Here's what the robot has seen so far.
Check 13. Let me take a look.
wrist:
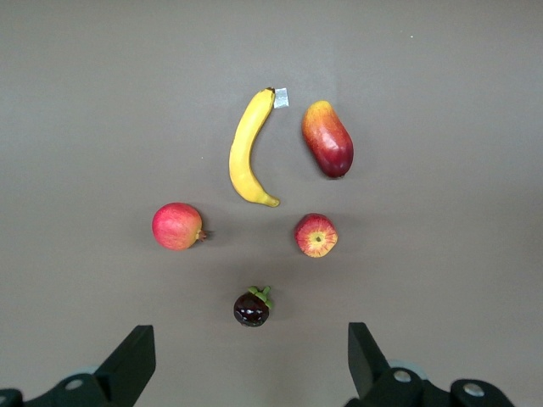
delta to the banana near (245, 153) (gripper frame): Left by 1.4 inches / up by 4.5 inches / forward by 14.4 inches.
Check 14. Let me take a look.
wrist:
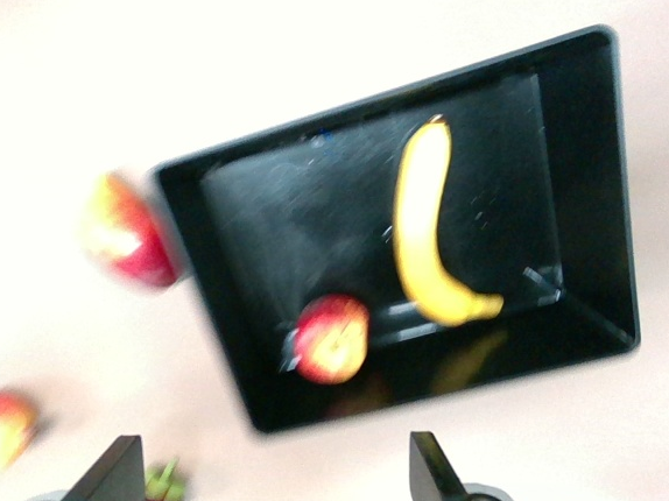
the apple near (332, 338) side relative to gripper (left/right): Right.
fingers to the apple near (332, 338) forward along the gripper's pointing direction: 9.1 inches.
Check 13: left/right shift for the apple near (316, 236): Right by 2.9 inches.
